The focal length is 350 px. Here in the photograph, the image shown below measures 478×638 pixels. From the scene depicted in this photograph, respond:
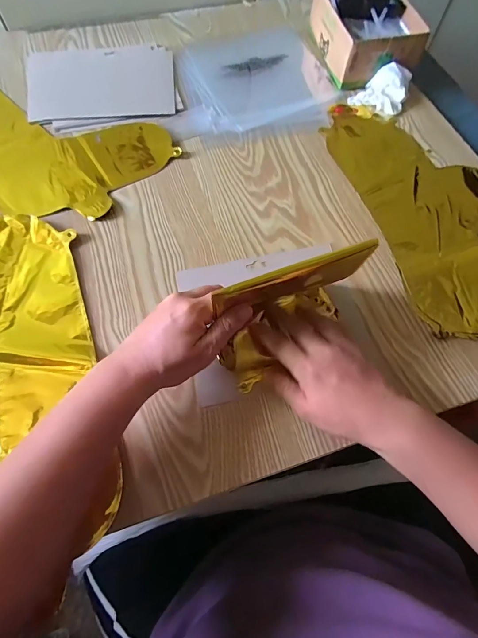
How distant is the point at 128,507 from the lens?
1.026 feet

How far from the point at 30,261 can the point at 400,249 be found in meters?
0.449

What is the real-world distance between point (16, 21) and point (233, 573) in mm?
938

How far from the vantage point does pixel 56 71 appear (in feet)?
1.936

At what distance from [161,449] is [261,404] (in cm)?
10.5

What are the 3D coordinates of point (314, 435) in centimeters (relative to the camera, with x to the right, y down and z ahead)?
(7.2, 11.2, 34.0)

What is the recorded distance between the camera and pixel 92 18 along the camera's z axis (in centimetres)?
67.1

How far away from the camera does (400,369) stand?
37.1cm

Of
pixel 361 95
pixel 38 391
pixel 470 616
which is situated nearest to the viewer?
pixel 470 616

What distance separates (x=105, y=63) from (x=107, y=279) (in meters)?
0.439

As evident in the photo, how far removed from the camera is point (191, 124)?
1.740 ft

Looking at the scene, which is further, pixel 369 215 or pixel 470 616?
pixel 369 215

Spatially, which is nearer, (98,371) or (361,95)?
(98,371)

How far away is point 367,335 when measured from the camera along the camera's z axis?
0.387 meters

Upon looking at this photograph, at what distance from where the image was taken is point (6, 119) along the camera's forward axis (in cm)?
53.6

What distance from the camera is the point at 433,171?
1.633 feet

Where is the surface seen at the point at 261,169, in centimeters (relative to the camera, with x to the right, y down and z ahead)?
(3.2, -21.0, 49.8)

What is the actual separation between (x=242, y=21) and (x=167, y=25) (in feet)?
0.468

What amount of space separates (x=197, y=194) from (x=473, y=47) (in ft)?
5.167

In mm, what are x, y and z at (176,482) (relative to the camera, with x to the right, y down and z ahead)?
(-56, 148, 320)

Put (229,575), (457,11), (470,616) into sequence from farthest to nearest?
1. (457,11)
2. (229,575)
3. (470,616)

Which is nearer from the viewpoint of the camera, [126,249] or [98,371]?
[98,371]

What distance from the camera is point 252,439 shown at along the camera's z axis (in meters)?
0.338
